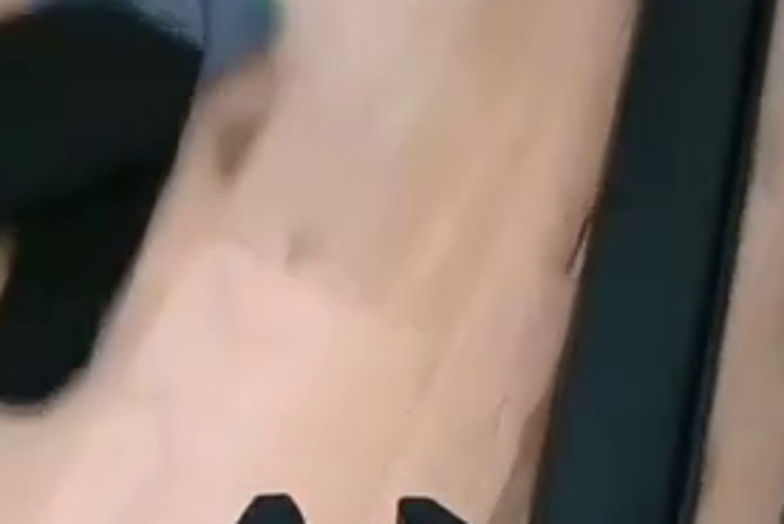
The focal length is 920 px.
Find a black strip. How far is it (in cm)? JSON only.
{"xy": [638, 369], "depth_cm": 30.7}
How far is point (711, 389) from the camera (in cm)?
31.1
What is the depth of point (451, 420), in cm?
29.6
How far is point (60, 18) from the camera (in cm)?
29.9
